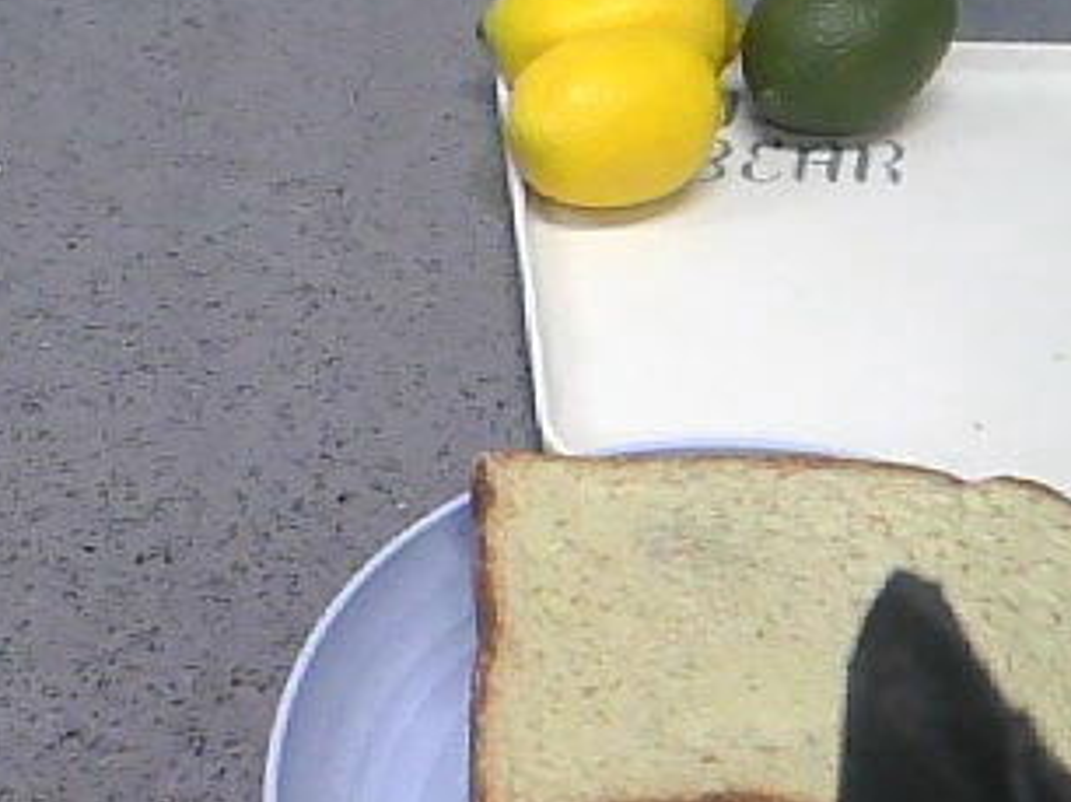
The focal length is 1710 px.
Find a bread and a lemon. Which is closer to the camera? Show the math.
Bread: pixel (670, 597), depth ≈ 34.8 cm
Lemon: pixel (617, 110), depth ≈ 54.3 cm
Depths: 34.8 < 54.3
Answer: bread
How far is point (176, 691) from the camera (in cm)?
40.5
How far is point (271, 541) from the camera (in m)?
0.447
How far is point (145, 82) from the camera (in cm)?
64.1
